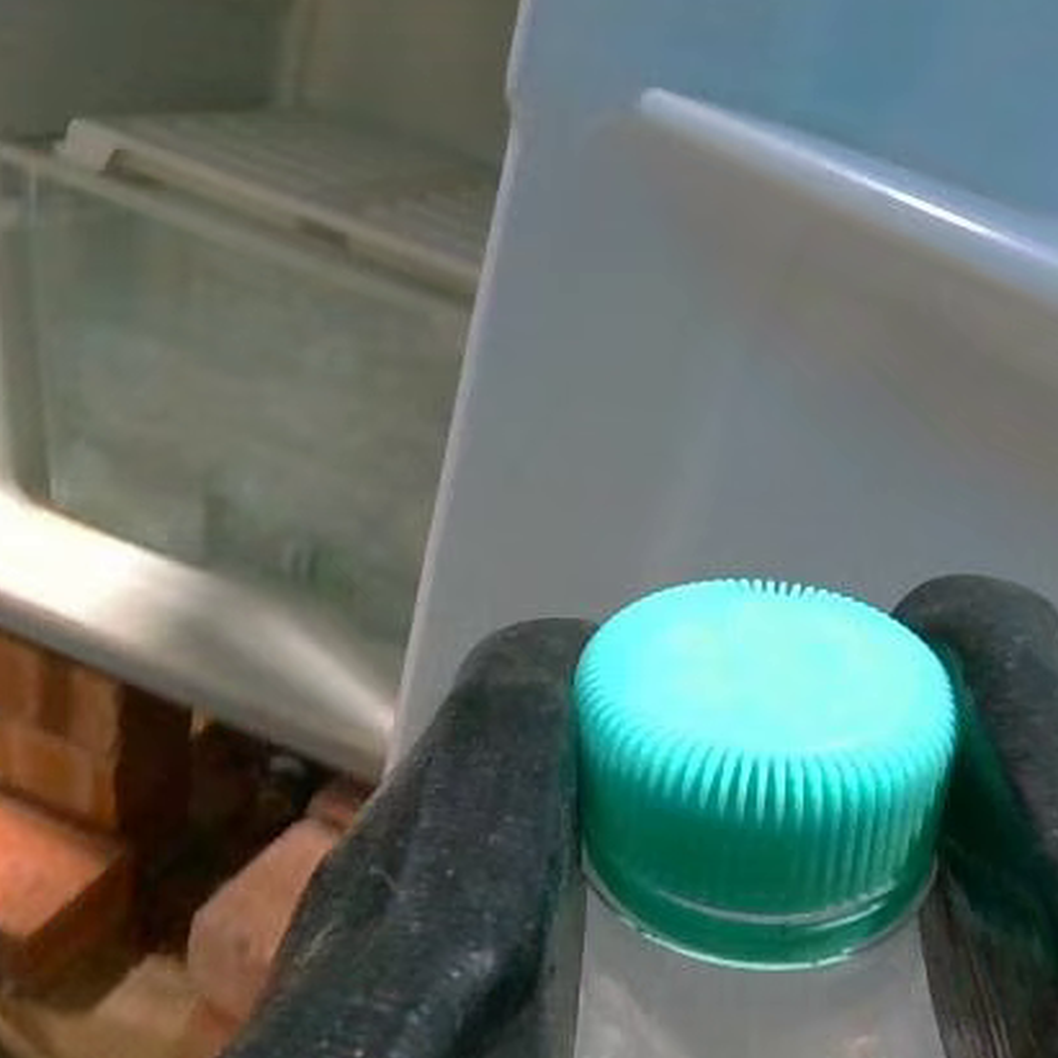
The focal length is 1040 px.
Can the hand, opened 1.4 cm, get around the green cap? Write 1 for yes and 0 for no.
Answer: 0
